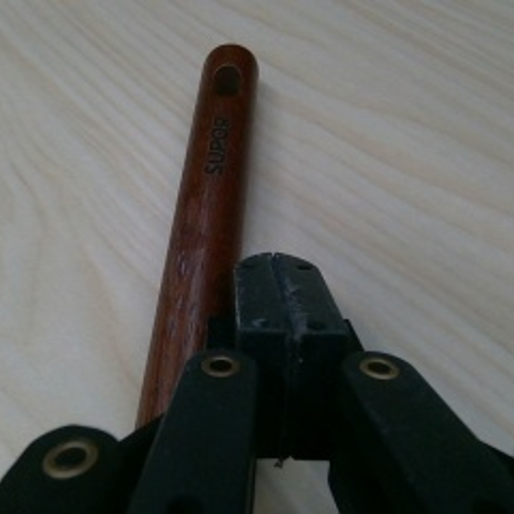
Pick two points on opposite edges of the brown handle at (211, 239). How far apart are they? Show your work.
Actual size ≈ 1.5 cm
Endpoints: (172, 232), (240, 245)
Size in the image = √((240 − 172)² + (245 − 232)²) = 69 px
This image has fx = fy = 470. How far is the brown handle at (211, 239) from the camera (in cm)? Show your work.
Distance = focal length × actual size ÷ size in the image = 470 × 1.5 ÷ 69 = 10.2 cm
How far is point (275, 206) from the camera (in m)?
0.14
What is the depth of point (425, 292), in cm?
12.3
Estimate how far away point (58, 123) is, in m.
0.15
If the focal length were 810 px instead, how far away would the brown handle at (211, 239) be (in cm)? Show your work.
Distance = focal length × actual size ÷ size in the image = 810 × 1.5 ÷ 69 = 17.6 cm
